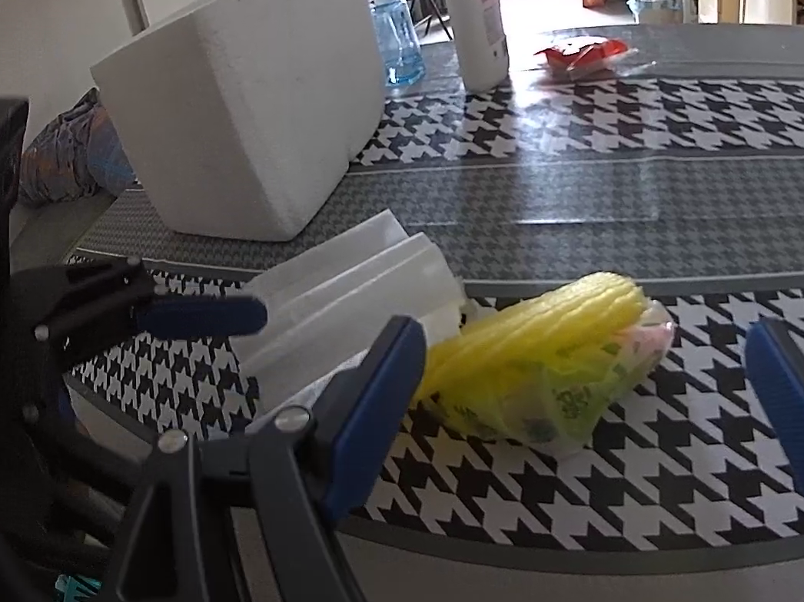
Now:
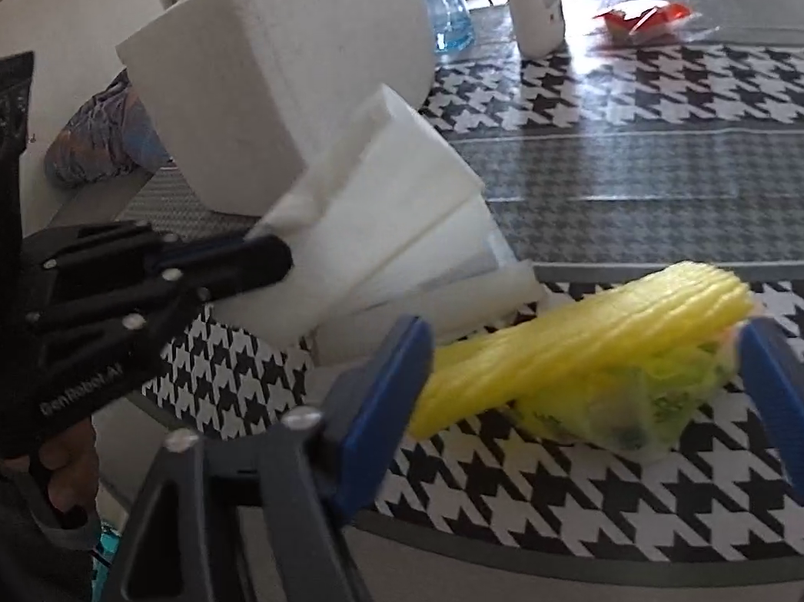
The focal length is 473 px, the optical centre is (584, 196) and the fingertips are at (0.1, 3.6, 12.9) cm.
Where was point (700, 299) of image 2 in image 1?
[596, 301]
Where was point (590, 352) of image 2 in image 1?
[496, 349]
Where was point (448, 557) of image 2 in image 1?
[382, 544]
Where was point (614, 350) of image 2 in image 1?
[517, 347]
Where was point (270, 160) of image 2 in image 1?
[230, 184]
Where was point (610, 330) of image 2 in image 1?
[515, 329]
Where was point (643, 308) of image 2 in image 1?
[545, 310]
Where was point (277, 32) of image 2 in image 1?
[240, 63]
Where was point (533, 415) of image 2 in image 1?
[454, 409]
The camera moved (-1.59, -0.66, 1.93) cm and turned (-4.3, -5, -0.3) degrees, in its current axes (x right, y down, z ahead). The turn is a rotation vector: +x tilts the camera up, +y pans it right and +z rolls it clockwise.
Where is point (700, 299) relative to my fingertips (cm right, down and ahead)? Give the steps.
Match in image 1: (596, 301)
Lens distortion: small
Without the rotation = (596, 301) rotated by (4.3, 5, 0.3) degrees = (637, 265)
Parallax in x = 637 - 700 = -63 px
Pixels from centre = 637 - 584 = 53 px
Depth = (focal length * move right - pixels from centre * move ahead) / parallax = (473 * (-1.59) - 53 * 1.93) / (-63) = (-752.07 - 102.29) / (-63) = -854.36 / (-63) = 13.6 cm
Right of the camera ≈ 3.5 cm
Down from the camera ≈ 3.1 cm
Offset = (right, down, depth) - fingertips = (3.5, 3.1, 13.6) - (0.1, 3.6, 12.9) = (3.4, -0.5, 0.7) cm
Between the fingers? maybe
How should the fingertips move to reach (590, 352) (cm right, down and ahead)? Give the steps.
Match in image 1: (496, 349)
Lens distortion: too large to triangulate
Estimated depth ≈ 12.4 cm
Right of the camera = (x - centre x) * depth / focal length = (590 - 584) * 12.4 / 473 = 0.2 cm
Down from the camera = (y - centre y) * depth / focal length = (352 - 196) * 12.4 / 473 = 4.1 cm
Offset = (right, down, depth) - fingertips = (0.2, 4.1, 12.4) - (0.1, 3.6, 12.9) = (0.1, 0.5, -0.5) cm
Between the fingers? yes
